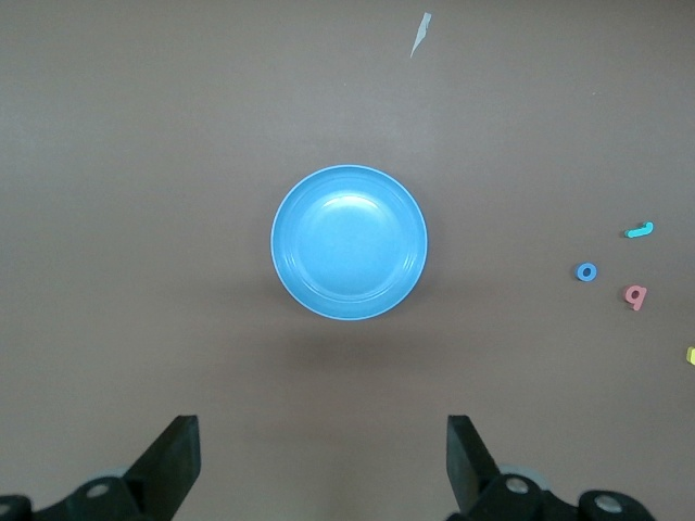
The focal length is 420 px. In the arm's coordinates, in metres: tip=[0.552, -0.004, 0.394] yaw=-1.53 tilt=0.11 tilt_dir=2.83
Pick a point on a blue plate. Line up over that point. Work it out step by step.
Blue plate: at (349, 243)
Where the gripper would land: (353, 255)
Error right in the image ≈ -0.005 m
Error up in the image ≈ 0.016 m
Image right, in the arm's axes = (cos(yaw), sin(yaw)) = (cos(-1.53), sin(-1.53)) = (0.041, -0.999)
Image up, in the arm's axes = (-sin(yaw), cos(yaw)) = (0.999, 0.041)
Move = error right × image right + error up × image up = -0.005 × (0.041, -0.999) + 0.016 × (0.999, 0.041) = (0.016, 0.006) m
Target = tip + move = (0.552, -0.004) + (0.016, 0.006) = (0.568, 0.002) m
Length of the move = √(0.016² + 0.006²) = 0.017 m
Lined up before moving (within 0.02 m)? 0.017 < 0.02, so yes
